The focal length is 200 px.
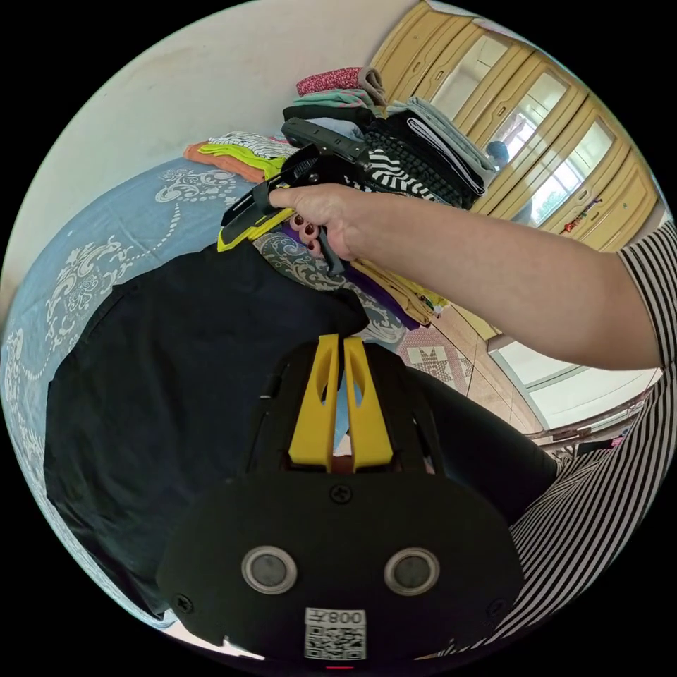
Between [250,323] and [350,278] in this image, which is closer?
[250,323]

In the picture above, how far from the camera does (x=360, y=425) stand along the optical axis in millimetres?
72

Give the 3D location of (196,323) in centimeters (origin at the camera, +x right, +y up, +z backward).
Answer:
(-19.8, 2.8, -22.8)

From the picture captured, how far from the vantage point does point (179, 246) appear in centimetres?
27.4

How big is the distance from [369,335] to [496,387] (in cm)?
164.4

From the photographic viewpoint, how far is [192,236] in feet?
0.954

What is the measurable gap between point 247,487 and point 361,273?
0.351 metres

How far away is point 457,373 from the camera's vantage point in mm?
1215

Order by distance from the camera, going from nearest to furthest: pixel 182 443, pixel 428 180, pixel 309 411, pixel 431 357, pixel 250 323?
pixel 309 411, pixel 182 443, pixel 250 323, pixel 428 180, pixel 431 357

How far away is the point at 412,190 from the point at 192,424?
1.535 ft

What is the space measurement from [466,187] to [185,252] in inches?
29.58

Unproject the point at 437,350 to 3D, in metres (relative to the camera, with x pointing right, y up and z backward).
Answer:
(0.645, -0.047, -1.230)

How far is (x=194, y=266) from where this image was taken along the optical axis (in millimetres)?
247

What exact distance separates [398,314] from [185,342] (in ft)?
1.134

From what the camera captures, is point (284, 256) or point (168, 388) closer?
point (168, 388)

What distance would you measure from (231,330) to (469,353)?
1587 mm

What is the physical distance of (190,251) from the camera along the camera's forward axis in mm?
280

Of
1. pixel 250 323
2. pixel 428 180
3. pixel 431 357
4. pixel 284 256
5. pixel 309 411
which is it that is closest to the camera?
pixel 309 411

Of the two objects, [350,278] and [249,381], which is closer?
[249,381]

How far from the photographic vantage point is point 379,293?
1.144 feet

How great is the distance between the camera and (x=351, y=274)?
1.144 ft

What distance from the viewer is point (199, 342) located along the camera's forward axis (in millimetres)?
222

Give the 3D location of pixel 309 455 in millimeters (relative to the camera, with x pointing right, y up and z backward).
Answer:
(-11, -39, -62)
